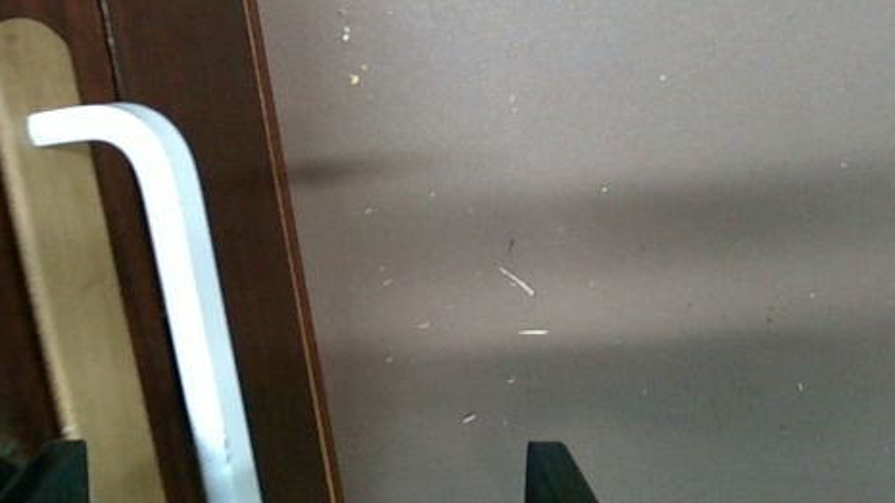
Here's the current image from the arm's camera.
the handle located at 187,294 lateral displacement from the gripper axis	25 mm to the left
pre-approach fingertip alignment for the brass plate located at 73,258	52 mm to the left, 47 mm up
